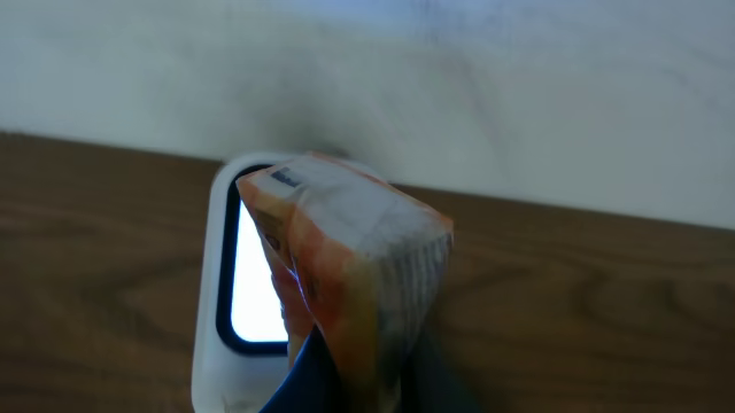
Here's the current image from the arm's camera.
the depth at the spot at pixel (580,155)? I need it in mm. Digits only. 283
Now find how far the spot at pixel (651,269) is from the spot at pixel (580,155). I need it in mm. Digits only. 142
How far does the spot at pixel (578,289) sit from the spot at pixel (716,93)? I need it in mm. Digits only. 161
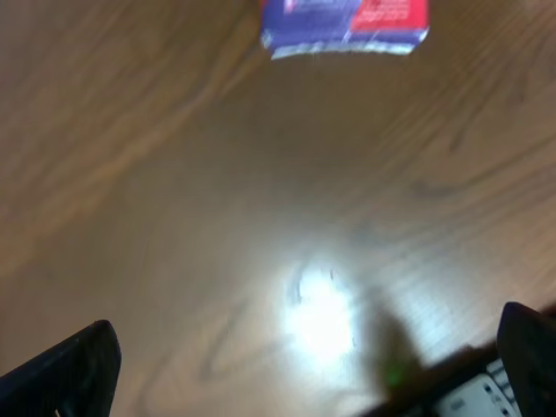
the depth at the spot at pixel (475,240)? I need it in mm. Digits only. 375
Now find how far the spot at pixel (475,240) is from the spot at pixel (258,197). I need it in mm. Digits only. 227
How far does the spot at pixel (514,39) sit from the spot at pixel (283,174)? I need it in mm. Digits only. 251
